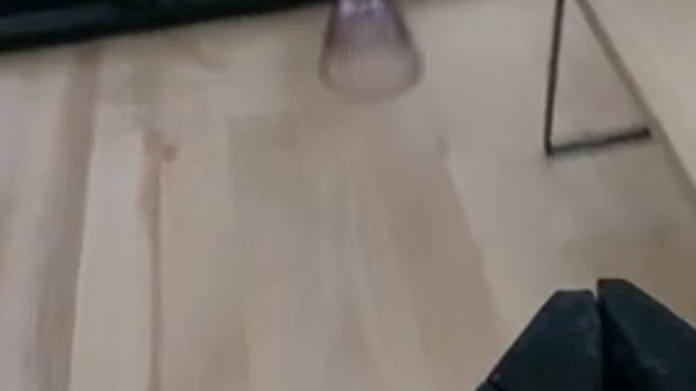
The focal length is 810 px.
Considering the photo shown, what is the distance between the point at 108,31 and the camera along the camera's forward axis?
0.706m

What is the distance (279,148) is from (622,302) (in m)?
0.503

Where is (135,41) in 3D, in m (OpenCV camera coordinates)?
(-0.170, -0.127, 0.705)

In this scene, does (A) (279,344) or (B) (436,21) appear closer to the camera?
(A) (279,344)

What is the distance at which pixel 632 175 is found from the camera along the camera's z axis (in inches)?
20.39

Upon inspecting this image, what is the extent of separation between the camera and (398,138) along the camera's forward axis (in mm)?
576

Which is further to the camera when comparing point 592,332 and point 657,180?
point 657,180

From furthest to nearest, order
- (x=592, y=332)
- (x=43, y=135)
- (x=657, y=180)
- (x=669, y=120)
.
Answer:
(x=43, y=135) → (x=657, y=180) → (x=669, y=120) → (x=592, y=332)

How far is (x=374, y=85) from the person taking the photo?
620 millimetres

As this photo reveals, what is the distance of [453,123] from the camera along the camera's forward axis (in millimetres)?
581

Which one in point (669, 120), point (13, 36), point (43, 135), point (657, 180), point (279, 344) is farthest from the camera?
point (13, 36)

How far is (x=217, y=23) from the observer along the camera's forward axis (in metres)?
0.710

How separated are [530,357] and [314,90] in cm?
56.0

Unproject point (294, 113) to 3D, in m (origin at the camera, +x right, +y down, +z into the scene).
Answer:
(-0.036, -0.061, 0.611)

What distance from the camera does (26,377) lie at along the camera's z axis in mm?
479

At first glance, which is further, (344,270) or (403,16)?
(403,16)

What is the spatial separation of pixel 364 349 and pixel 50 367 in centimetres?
17.1

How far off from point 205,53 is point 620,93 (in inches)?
13.13

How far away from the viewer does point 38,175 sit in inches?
23.51

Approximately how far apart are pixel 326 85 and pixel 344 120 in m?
0.045

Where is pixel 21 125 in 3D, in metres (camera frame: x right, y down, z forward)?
(-0.232, -0.051, 0.641)

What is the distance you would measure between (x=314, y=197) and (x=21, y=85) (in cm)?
27.5

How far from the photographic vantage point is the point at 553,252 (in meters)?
0.482
